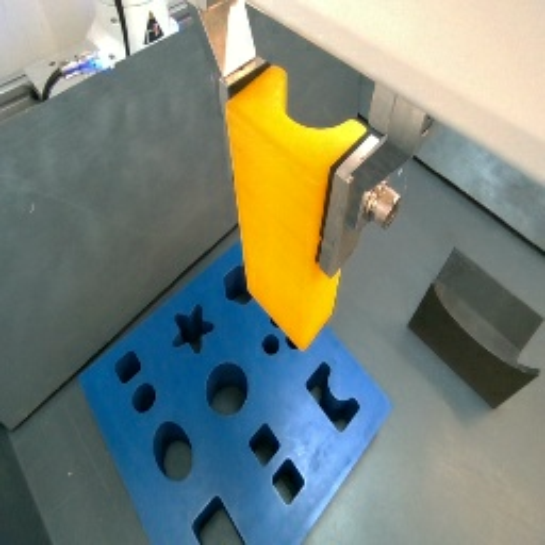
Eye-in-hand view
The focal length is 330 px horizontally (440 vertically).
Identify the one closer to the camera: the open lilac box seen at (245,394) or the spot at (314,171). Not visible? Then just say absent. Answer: absent
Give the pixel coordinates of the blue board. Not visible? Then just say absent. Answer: (239,435)
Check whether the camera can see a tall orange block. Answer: Yes.
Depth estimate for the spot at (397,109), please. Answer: The spot at (397,109) appears at a camera distance of 0.089 m.
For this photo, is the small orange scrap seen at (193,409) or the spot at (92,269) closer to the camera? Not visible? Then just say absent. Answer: absent
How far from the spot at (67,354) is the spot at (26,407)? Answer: The distance separating the spot at (26,407) and the spot at (67,354) is roughly 0.056 m.
